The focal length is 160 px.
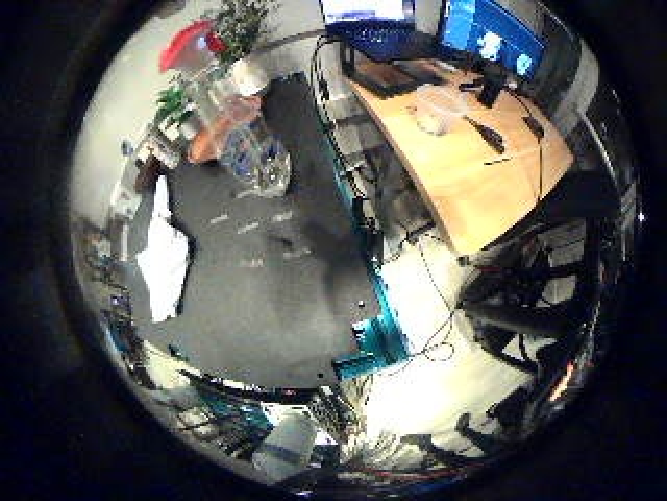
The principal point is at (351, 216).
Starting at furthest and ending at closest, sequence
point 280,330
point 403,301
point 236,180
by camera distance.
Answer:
point 403,301 → point 236,180 → point 280,330

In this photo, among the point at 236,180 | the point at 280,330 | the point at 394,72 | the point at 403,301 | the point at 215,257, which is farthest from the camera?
the point at 403,301

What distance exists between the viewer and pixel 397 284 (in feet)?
3.074

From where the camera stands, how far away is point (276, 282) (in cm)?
20.6

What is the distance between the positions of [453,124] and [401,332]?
402mm

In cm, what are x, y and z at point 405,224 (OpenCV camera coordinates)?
(34.8, 8.3, 104.8)

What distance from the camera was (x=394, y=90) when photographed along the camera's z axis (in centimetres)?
36.7

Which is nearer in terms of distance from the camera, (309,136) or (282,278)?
(282,278)

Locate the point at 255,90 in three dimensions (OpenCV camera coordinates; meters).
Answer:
(-0.307, -0.373, 0.347)

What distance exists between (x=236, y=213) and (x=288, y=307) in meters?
0.194

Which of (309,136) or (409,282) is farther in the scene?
(409,282)

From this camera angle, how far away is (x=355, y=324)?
0.193 metres

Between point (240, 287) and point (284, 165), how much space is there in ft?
0.696

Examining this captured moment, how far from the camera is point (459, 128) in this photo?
32.7 cm

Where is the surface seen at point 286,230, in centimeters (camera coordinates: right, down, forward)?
(-10.8, 2.9, 23.5)

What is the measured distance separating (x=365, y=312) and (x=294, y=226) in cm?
16.4

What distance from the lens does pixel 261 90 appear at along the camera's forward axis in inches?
14.24

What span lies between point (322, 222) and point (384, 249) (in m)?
0.826

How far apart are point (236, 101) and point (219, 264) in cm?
26.2

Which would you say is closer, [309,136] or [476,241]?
[476,241]

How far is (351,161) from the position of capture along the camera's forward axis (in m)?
1.089

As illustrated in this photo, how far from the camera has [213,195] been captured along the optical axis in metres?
0.270

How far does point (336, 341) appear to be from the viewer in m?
0.175
